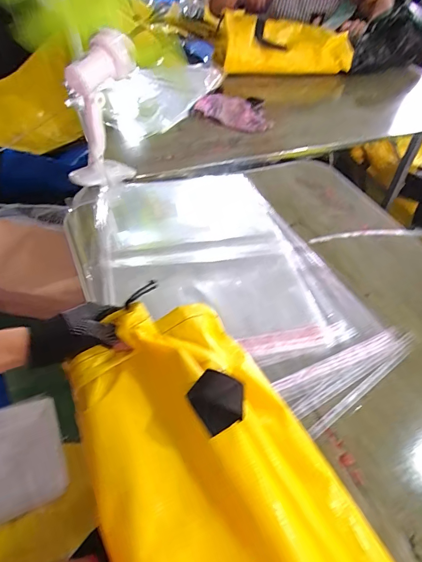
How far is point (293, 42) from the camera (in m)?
1.101
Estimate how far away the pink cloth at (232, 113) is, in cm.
99.5
